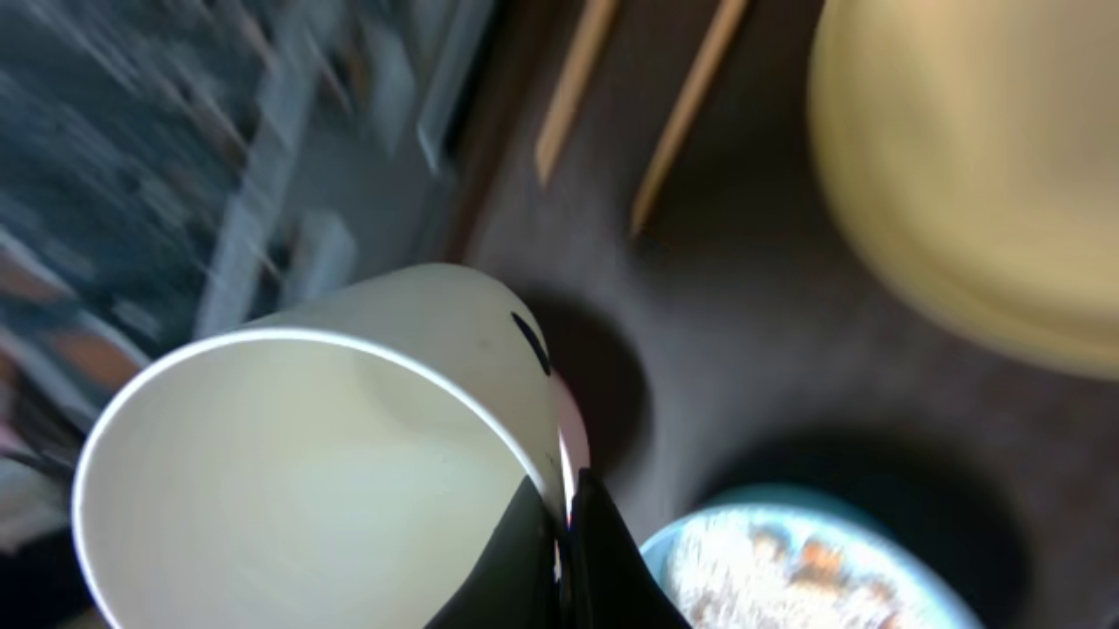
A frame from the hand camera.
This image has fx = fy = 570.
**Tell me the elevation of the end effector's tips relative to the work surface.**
I'd estimate 15.1 centimeters.

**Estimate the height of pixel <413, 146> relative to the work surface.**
Its height is 3.9 centimeters.

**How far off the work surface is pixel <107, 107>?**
Its height is 1.8 centimeters.

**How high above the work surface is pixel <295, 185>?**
It's 8.7 centimeters up.

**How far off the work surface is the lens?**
It's 23.3 centimeters up.

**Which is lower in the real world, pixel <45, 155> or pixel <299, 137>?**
Pixel <45, 155> is lower.

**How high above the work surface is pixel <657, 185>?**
It's 0.0 centimeters up.

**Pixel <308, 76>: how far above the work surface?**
It's 9.4 centimeters up.

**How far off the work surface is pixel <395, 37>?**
It's 6.3 centimeters up.

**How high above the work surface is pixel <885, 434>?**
It's 0.0 centimeters up.

